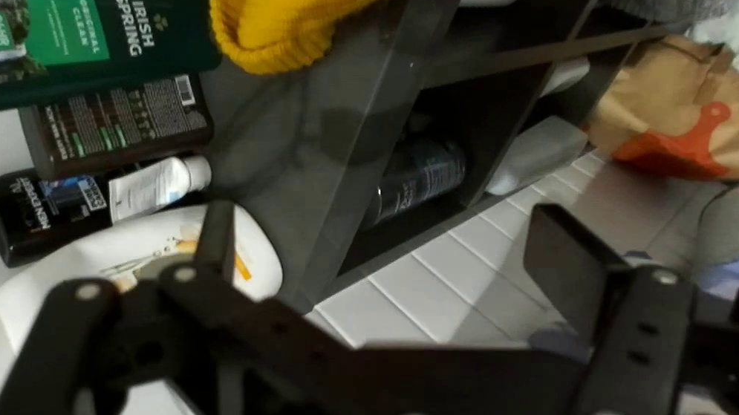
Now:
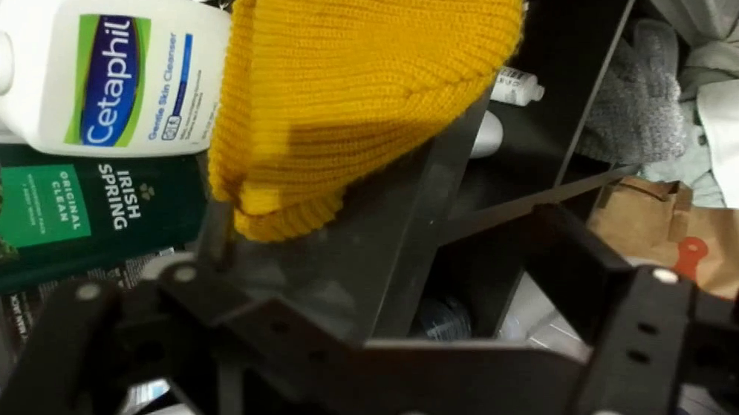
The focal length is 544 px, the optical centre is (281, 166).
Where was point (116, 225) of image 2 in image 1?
[132, 51]
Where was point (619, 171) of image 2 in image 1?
[660, 29]
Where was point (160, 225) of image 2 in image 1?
[173, 54]
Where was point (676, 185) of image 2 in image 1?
[720, 47]
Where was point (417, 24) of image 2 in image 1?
out of view
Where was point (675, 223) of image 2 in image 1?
[705, 86]
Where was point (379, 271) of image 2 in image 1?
[359, 106]
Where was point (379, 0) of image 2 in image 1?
out of view
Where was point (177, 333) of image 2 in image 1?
on the gripper
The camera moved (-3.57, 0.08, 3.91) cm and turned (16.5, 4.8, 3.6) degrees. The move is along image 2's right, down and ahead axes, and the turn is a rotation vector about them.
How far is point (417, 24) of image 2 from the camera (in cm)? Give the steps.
Same point in image 1: out of view, so can't triangulate
Depth ≈ 24.7 cm
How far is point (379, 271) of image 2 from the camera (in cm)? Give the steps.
Same point in image 1: (359, 106)
Lens distortion: small
Without the rotation = (359, 106) rotated by (-16.5, -4.8, -3.6) degrees = (314, 260)
Shift in x = 314 − 379 = -65 px
Pixels from centre = 314 − 281 = 33 px
Depth = (focal length × move right − pixels from centre × move ahead) / shift = (544 × (-3.57) − 33 × 3.91) / (-65) = (-1942.08 − 129.03) / (-65) = -2071.11 / (-65) = 31.9 cm
